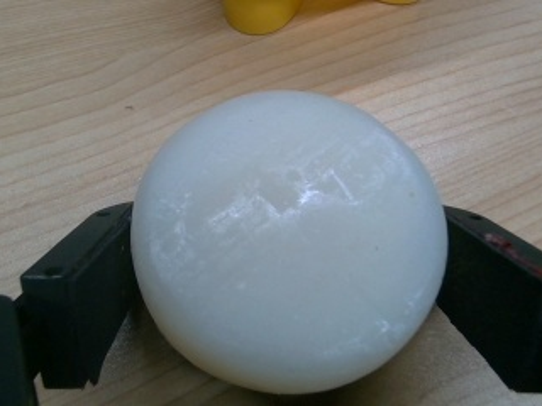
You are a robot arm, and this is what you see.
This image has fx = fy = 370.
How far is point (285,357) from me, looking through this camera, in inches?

Approx. 2.5 in.

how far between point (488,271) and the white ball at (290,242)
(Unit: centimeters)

Approx. 4.0 cm.

